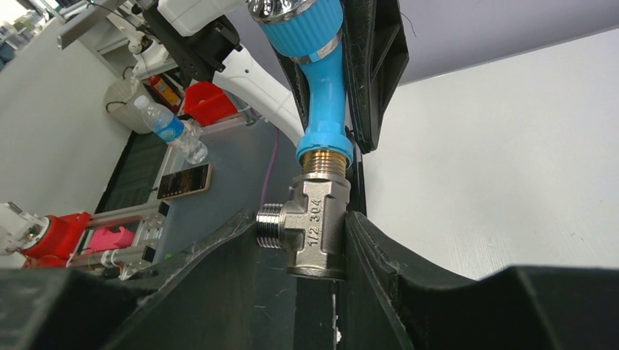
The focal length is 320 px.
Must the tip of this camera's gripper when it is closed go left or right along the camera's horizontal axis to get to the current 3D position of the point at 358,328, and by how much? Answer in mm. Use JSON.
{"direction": "right", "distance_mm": 20}

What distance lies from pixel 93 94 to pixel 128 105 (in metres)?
0.259

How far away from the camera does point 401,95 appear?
2.361 ft

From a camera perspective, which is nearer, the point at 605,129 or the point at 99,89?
the point at 605,129

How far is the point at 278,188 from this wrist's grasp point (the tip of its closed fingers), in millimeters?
551

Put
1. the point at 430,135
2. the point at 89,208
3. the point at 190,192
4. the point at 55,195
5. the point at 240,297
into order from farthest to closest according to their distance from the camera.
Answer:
the point at 89,208
the point at 55,195
the point at 190,192
the point at 430,135
the point at 240,297

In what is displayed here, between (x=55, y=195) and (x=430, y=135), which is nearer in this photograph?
(x=430, y=135)

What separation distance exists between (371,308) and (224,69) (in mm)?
461

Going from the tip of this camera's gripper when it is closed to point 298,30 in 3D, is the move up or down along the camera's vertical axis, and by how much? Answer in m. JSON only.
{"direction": "up", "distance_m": 0.078}

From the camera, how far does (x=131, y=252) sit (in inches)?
28.62

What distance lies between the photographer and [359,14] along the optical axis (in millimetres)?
151

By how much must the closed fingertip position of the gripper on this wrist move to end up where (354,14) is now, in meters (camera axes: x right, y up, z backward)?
(0.025, 0.095, -0.002)

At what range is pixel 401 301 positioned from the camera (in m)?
0.060

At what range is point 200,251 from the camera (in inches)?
3.43

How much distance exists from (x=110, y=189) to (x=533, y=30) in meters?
2.635

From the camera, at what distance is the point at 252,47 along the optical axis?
0.743 metres

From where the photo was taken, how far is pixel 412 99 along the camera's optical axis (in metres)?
0.702

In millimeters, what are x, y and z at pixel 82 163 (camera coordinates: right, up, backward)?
(-1597, 70, -2214)

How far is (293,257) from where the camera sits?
0.129 metres

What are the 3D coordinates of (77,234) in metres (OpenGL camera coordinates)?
(-0.615, -0.163, -0.835)

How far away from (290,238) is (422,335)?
3.12 inches

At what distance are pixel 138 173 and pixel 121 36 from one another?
1096 millimetres

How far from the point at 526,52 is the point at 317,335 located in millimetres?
696

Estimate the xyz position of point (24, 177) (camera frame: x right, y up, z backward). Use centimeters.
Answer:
(-171.0, -2.4, -188.3)

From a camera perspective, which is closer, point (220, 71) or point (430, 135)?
point (220, 71)

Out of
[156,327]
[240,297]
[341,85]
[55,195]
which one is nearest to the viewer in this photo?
[156,327]

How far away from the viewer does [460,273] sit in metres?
0.468
